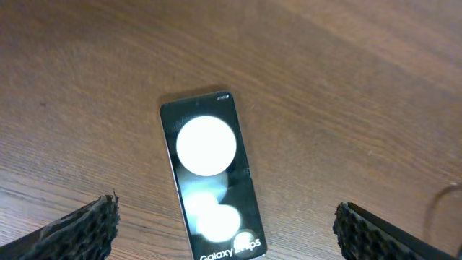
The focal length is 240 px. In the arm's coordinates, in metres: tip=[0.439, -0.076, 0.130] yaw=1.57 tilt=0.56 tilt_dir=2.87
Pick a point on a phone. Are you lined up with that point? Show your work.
Phone: at (206, 150)
Where the gripper would land: (208, 176)
Gap right in the picture ≈ -0.003 m
Gap up in the picture ≈ 0.025 m
Picture right, in the arm's axes = (cos(yaw), sin(yaw)) = (cos(1.57), sin(1.57)) = (0.001, 1.000)
Picture up, in the arm's axes = (-sin(yaw), cos(yaw)) = (-1.000, 0.001)
Move = gap right × picture right + gap up × picture up = -0.003 × (0.001, 1.000) + 0.025 × (-1.000, 0.001) = (-0.025, -0.003) m
New position = tip + move = (0.439, -0.076) + (-0.025, -0.003) = (0.414, -0.079) m
Length of the move = √((-0.025)² + (-0.003)²) = 0.025 m
Lined up (within 0.02 m)? 0.025 ≥ 0.02, so no
